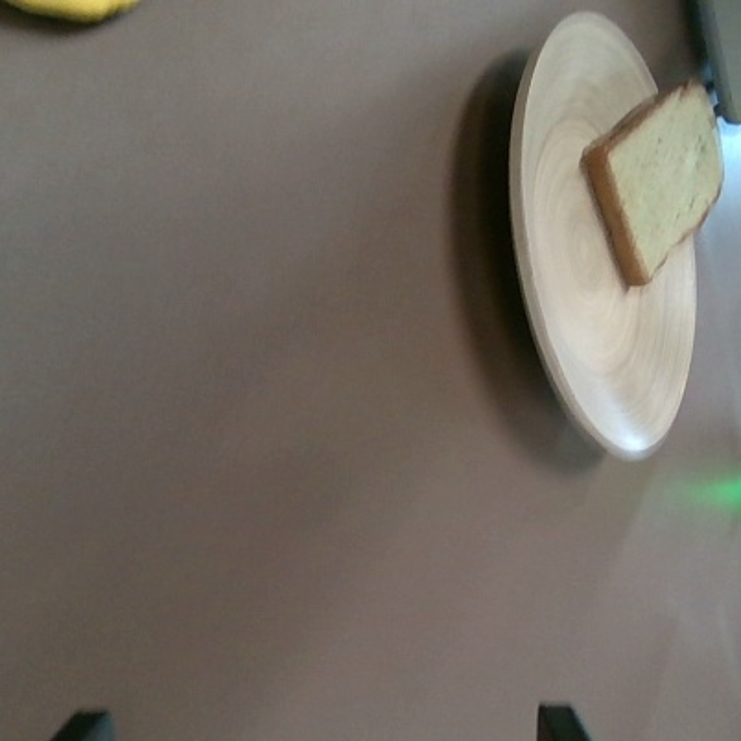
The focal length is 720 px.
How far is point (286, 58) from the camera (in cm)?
31.5
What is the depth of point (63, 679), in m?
0.23
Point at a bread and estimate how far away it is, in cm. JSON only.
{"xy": [653, 170], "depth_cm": 54.7}
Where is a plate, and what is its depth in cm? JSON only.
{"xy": [612, 340], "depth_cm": 55.4}
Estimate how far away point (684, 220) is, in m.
0.59
